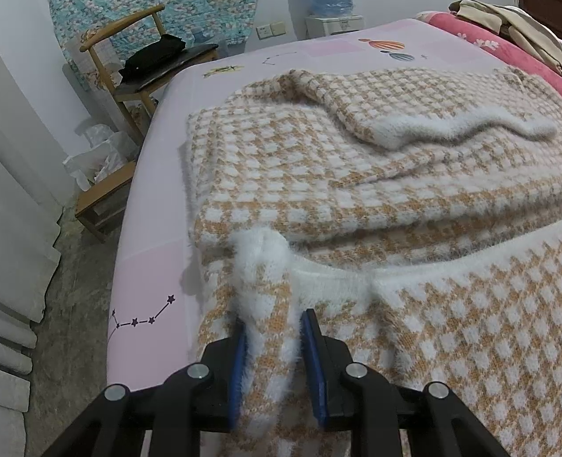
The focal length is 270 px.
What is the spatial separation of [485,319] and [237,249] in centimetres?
11.1

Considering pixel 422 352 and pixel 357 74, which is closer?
pixel 422 352

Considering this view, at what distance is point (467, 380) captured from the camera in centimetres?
7.5

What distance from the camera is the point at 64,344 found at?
0.640m

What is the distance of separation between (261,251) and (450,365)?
9.0cm

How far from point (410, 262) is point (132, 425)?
12.4 centimetres

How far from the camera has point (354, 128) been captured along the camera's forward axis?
166 mm

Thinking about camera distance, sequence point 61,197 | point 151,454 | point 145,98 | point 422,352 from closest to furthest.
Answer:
point 151,454
point 422,352
point 145,98
point 61,197

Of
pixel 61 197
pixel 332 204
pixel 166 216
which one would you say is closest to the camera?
pixel 332 204

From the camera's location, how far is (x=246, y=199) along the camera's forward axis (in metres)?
0.127

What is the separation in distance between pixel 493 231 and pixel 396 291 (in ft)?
0.228

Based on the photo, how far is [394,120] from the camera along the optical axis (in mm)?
145

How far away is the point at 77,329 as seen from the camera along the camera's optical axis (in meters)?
0.669

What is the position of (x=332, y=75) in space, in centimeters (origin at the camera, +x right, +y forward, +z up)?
(4.3, 19.6, 12.7)

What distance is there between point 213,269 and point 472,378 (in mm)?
124

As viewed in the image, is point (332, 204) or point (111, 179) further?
point (111, 179)

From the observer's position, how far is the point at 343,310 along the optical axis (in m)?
0.105

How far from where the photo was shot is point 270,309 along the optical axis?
0.310 ft

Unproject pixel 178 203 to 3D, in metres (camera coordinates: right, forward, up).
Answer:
(-0.077, 0.195, 0.020)

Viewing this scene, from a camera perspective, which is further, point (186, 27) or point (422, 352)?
point (186, 27)

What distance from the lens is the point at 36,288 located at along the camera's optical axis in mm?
740

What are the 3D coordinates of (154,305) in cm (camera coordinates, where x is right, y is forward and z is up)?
(-7.6, 14.7, -4.6)

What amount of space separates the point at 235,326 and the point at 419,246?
0.091 metres
